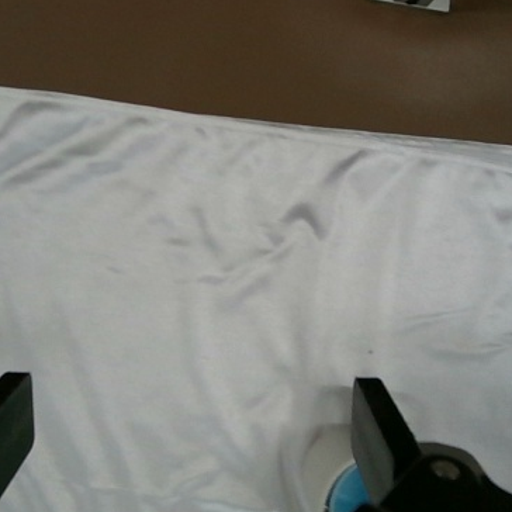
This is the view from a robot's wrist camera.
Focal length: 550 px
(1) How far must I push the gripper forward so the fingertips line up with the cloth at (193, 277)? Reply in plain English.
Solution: Still 33.5 centimeters.
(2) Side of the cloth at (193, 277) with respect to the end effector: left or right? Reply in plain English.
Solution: I'd say left.
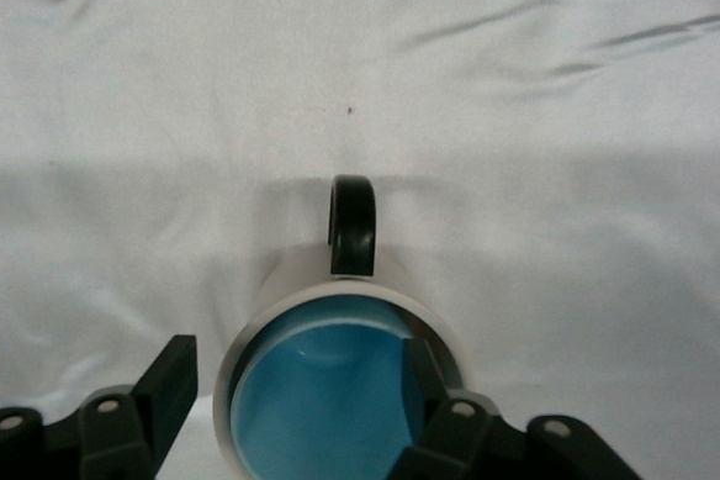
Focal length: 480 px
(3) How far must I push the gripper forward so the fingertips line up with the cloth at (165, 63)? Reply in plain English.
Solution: Still 8.2 centimeters.
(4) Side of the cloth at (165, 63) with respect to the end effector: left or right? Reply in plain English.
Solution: I'd say left.
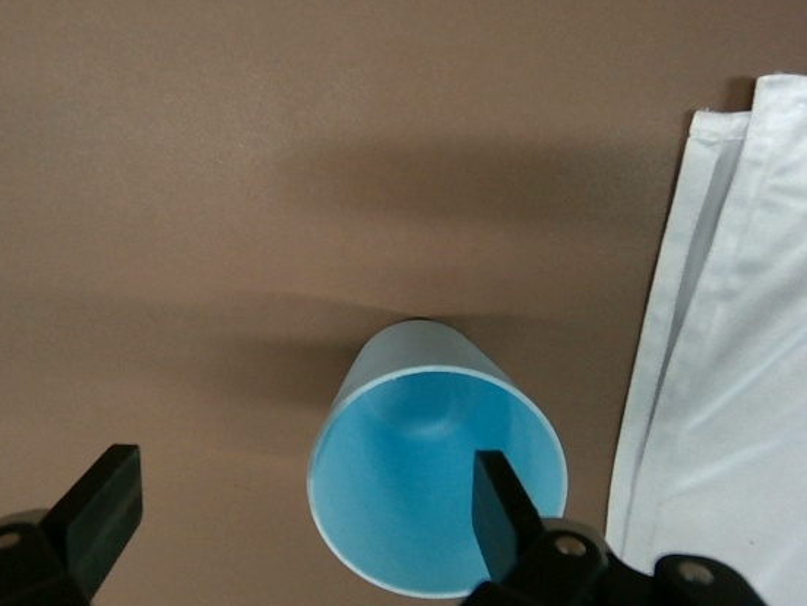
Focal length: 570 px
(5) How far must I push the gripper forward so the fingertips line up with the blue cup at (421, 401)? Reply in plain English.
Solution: Still 8.6 centimeters.
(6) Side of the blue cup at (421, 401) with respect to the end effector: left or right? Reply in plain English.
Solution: I'd say right.
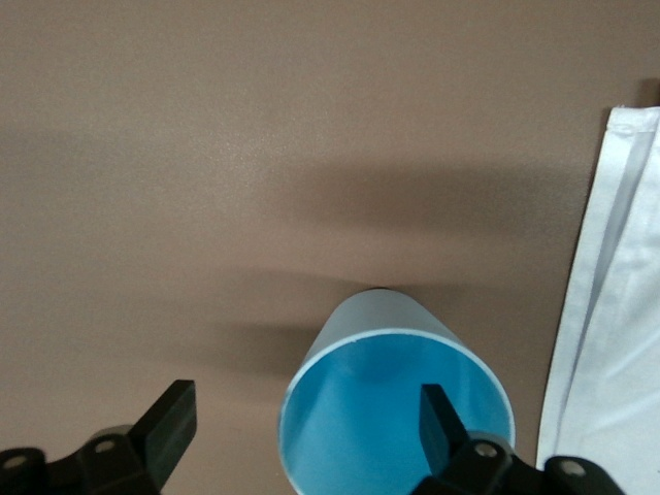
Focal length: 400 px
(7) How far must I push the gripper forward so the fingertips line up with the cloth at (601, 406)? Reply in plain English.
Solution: Still 4.3 centimeters.
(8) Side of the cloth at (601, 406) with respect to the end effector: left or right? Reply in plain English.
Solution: I'd say right.
